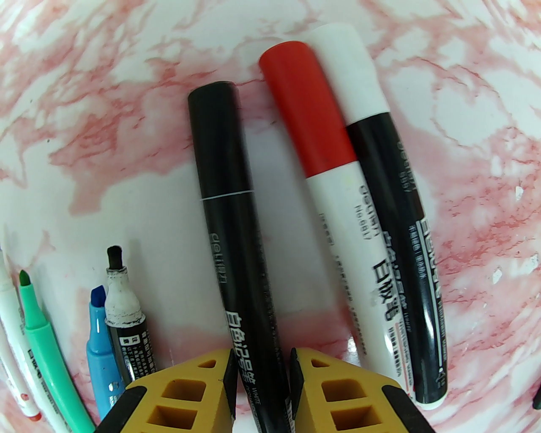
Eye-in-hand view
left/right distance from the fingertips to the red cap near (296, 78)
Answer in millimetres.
15 to the right

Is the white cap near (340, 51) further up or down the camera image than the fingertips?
up

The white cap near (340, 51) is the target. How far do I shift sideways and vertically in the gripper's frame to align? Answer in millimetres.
28 to the right / 93 up

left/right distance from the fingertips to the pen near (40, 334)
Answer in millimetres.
94 to the left

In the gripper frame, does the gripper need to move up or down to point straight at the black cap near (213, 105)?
up

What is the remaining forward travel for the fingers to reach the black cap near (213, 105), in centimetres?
1.8

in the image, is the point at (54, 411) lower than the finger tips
yes

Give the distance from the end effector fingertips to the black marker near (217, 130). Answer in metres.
0.072

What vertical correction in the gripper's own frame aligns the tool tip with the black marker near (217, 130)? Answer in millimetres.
70 up

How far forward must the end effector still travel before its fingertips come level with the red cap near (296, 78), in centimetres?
1.7

